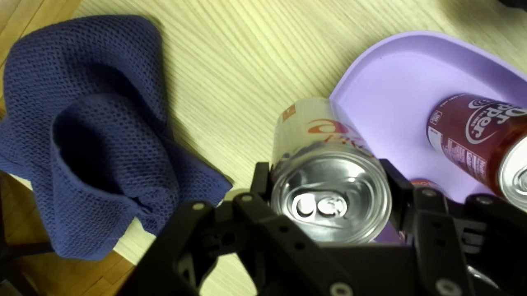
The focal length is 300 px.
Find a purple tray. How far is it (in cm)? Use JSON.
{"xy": [383, 94], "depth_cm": 26.7}
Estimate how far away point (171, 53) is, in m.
0.277
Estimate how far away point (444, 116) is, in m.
0.244
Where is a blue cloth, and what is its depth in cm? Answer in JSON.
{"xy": [131, 140], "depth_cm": 26.5}
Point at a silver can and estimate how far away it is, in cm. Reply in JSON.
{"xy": [329, 164], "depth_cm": 13.4}
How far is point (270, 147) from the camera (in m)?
0.296
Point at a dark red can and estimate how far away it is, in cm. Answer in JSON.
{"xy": [473, 140], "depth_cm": 20.2}
